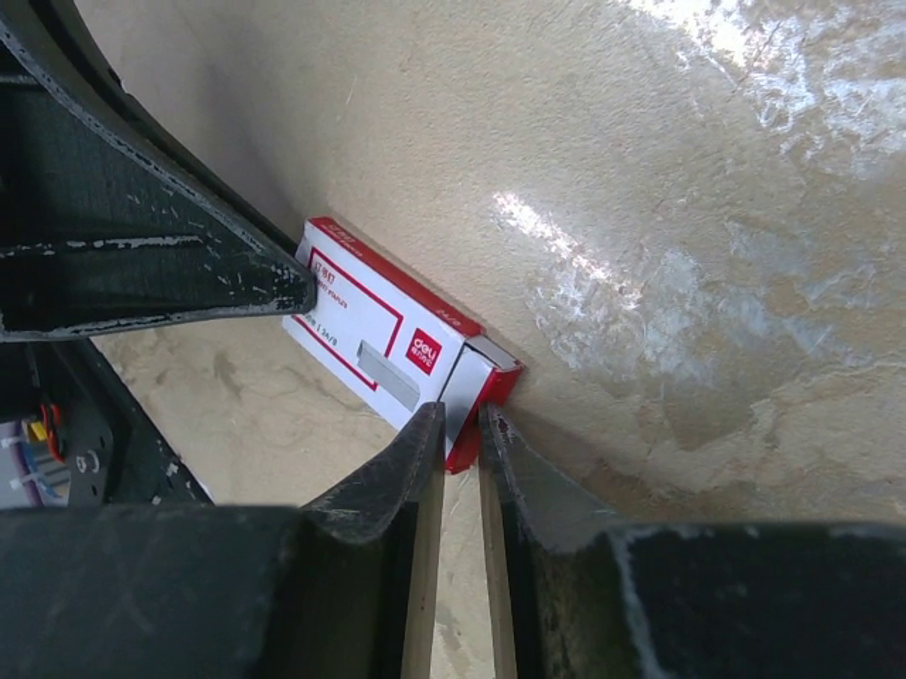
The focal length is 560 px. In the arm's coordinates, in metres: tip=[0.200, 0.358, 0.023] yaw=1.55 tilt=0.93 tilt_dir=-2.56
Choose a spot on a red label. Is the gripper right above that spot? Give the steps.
Red label: pixel (422, 352)
Going straight down, the gripper lands at: (459, 414)
Gap right in the picture ≈ -0.011 m
Gap up in the picture ≈ 0.016 m
Picture right, in the arm's axes = (cos(yaw), sin(yaw)) = (cos(1.55), sin(1.55)) = (0.021, 1.000)
Picture up, in the arm's axes = (-sin(yaw), cos(yaw)) = (-1.000, 0.021)
Move = gap right × picture right + gap up × picture up = -0.011 × (0.021, 1.000) + 0.016 × (-1.000, 0.021) = (-0.016, -0.011) m
Target = tip + move = (0.200, 0.358) + (-0.016, -0.011) = (0.184, 0.347) m
Length of the move = √((-0.016)² + (-0.011)²) = 0.019 m
Lined up (within 0.02 m)? 0.019 < 0.02, so yes
